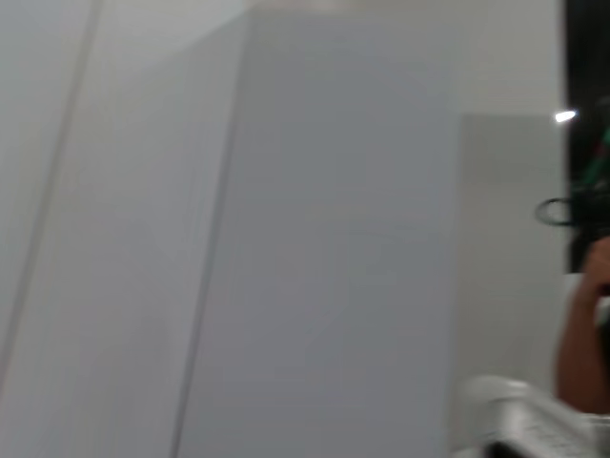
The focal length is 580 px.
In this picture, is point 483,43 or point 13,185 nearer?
point 13,185

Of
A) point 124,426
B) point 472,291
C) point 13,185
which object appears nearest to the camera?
point 13,185

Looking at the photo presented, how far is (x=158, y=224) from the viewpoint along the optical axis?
2.522 feet

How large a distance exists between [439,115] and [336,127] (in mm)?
158

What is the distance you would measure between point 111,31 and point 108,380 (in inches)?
15.78

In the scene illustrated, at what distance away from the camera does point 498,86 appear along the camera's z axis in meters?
1.349

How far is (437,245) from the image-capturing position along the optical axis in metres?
0.840

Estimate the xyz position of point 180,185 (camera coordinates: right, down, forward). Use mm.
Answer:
(-166, -65, 816)

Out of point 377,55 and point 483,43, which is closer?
point 377,55

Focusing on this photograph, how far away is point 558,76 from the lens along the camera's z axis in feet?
4.402

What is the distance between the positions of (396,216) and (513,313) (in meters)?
0.512

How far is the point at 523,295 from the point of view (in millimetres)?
1233

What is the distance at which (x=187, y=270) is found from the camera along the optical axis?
840 mm

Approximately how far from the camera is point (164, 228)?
2.564ft

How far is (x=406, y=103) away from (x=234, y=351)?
46.0 cm

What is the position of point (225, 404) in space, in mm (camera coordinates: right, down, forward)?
(-104, 244, 824)

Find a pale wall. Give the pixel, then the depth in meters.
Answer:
(287, 239), 0.868 meters

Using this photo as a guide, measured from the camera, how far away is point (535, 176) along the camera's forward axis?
129.9cm
